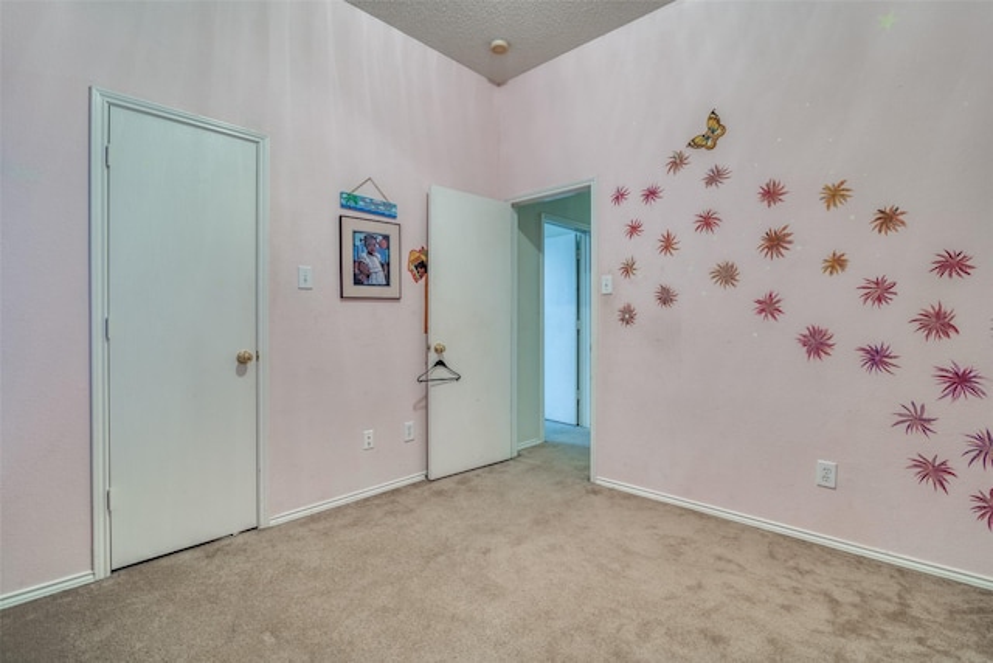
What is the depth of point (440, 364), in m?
3.08
